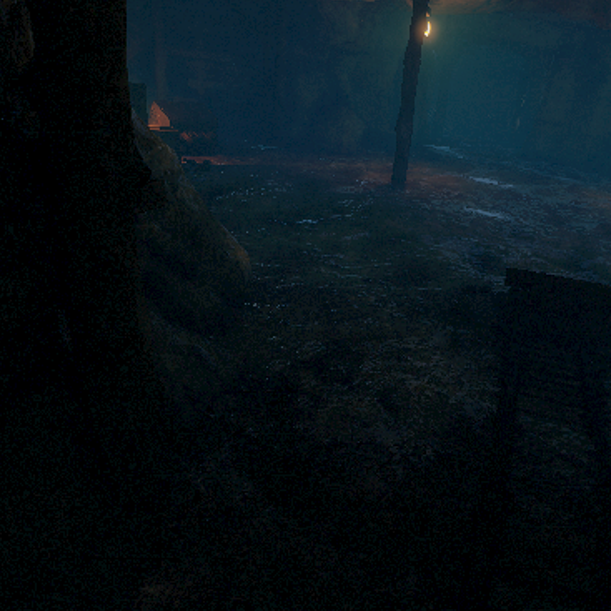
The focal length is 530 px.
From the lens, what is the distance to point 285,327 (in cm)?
555

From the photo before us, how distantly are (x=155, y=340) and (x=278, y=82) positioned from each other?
15116 millimetres

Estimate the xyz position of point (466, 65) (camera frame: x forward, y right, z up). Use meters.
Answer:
(29.93, 9.28, 13.69)

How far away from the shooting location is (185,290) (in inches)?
206

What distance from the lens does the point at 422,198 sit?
39.0 feet

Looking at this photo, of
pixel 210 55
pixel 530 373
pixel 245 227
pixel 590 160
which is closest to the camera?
pixel 530 373

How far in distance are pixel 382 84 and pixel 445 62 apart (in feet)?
22.6

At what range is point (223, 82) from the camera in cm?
1747

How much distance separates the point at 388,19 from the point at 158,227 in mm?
17913

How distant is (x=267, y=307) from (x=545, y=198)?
34.6 feet

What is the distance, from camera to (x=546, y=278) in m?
5.11

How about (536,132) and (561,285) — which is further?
(536,132)

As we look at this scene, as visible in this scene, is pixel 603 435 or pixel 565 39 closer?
pixel 603 435

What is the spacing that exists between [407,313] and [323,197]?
6.10 meters

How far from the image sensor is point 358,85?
21.0 meters

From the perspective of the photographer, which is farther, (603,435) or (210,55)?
(210,55)

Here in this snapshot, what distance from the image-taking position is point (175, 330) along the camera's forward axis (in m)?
4.59

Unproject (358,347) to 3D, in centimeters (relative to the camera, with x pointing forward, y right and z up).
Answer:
(517, 53, -41)

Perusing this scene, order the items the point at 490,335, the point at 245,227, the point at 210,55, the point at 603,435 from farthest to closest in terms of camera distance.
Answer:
the point at 210,55
the point at 245,227
the point at 490,335
the point at 603,435

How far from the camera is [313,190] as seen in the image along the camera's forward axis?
40.4 ft

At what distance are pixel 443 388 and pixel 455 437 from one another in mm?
632

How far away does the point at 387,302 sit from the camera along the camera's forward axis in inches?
246

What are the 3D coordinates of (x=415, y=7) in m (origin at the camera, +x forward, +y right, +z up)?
(12.45, 2.60, 6.93)
